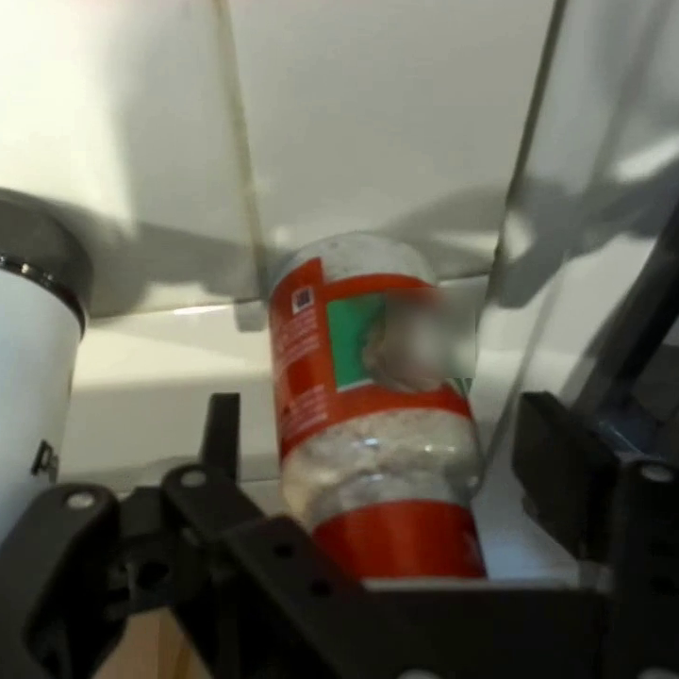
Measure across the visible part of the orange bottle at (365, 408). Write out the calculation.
Real size ≈ 4.2 cm
Opposite edges: (275, 414), (467, 402)
Size in pixels = sqrt((467 - 275)^2 + (414 - 402)^2) = 192 px
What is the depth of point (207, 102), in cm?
13.7
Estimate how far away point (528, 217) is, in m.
0.173
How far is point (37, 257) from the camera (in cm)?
14.2
